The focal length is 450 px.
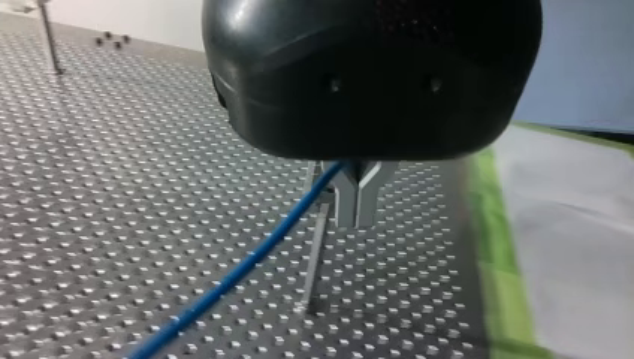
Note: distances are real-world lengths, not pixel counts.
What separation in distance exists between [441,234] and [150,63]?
1.602ft

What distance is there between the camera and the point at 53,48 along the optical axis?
0.593 m

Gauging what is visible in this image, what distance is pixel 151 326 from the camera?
0.337 metres

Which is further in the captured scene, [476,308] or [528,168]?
[528,168]

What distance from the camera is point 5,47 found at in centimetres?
64.3

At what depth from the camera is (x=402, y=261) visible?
43.3cm

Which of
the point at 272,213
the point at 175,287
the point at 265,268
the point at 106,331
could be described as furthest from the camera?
the point at 272,213

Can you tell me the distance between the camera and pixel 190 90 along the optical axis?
63.1 cm

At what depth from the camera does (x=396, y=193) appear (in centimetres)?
51.7

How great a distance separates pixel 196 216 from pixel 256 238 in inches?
2.59

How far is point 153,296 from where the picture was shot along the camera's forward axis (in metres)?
0.362

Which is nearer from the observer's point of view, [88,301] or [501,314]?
[88,301]

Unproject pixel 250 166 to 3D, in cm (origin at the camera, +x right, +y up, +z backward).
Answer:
(-8.1, 3.0, -51.3)

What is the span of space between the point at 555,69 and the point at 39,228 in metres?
0.845

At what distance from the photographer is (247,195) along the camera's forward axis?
1.553 feet

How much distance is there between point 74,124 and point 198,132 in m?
0.136

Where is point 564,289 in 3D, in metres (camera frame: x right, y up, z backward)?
(0.236, -0.093, -0.444)
